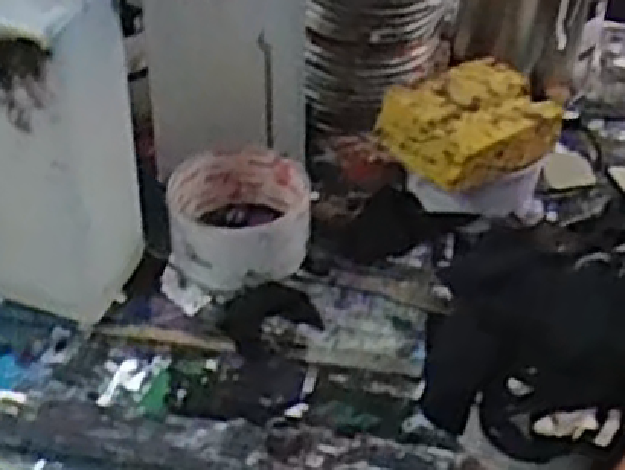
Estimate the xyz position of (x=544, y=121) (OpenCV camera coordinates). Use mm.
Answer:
(138, -67, 596)

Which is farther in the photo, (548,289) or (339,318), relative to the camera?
(339,318)

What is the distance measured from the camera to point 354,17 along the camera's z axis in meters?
0.64

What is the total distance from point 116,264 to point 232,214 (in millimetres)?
99

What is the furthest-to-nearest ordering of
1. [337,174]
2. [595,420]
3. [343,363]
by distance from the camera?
[337,174] > [343,363] > [595,420]

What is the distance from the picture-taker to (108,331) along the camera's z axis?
57.9cm

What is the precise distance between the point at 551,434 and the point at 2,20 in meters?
0.31

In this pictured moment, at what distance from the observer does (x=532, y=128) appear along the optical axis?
592 mm

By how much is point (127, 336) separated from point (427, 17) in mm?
274

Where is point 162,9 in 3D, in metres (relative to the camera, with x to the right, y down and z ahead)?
(-0.086, -0.128, 0.579)

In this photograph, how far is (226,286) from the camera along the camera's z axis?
0.59m

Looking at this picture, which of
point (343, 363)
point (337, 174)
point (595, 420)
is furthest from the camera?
point (337, 174)

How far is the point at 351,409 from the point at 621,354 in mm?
146

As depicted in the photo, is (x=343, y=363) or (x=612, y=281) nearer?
(x=612, y=281)

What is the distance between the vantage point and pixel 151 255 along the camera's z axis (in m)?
0.61

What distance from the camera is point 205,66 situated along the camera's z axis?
60.3 centimetres

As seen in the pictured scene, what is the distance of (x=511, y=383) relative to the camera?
483 mm

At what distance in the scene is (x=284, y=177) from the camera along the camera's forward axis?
621mm

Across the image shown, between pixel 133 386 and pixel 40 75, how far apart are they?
0.19 meters

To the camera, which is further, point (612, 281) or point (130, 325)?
point (130, 325)

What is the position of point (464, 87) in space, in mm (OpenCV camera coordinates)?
(93, -90, 616)

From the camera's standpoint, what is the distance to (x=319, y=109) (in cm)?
69.6

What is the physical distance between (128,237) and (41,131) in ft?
0.34
